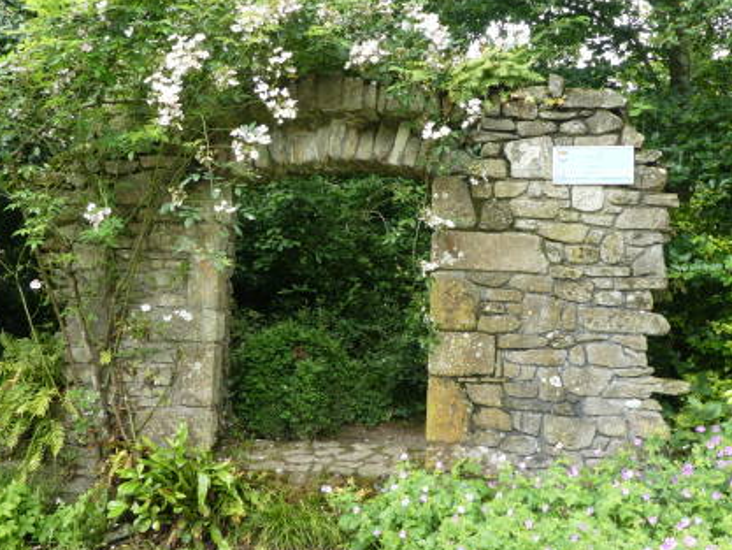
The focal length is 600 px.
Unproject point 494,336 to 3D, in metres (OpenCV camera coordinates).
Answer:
(0.79, 0.37, 3.68)

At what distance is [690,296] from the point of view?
4.34 meters

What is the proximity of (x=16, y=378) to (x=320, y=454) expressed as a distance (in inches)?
82.2

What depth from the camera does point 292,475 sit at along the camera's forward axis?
393 centimetres

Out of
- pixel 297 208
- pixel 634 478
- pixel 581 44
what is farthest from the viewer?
pixel 297 208

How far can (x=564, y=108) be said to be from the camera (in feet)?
11.8

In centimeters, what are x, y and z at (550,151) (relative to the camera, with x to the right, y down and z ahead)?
(114, -76, 363)

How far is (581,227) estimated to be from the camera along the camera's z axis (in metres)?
3.61

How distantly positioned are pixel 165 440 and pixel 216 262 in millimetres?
1182

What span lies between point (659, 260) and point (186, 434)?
307 centimetres

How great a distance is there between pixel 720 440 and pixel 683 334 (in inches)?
55.0

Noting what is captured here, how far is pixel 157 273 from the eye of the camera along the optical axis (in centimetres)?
408

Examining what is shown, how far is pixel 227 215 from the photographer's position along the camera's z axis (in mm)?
3876

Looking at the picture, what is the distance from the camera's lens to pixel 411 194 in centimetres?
380

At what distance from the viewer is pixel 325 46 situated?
3579mm

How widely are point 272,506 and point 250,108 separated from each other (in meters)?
2.45

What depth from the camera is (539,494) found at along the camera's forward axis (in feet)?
9.89

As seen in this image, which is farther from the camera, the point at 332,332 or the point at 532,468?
the point at 332,332

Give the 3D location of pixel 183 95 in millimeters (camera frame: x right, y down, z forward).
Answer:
(-1072, -1059, 3570)

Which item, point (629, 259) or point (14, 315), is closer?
point (629, 259)

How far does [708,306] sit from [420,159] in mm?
2427

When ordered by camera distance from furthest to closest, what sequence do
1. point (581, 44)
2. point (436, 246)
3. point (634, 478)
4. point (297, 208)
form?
point (297, 208), point (581, 44), point (436, 246), point (634, 478)
